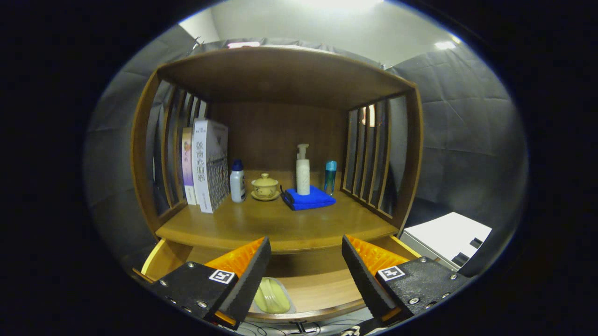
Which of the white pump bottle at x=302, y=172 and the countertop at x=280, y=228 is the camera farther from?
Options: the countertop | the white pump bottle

the white pump bottle

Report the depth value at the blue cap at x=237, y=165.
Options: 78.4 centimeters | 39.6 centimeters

39.6 centimeters

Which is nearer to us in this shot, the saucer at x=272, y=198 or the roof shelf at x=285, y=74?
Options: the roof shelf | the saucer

the roof shelf

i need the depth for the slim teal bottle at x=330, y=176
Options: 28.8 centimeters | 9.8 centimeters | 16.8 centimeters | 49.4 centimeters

49.4 centimeters

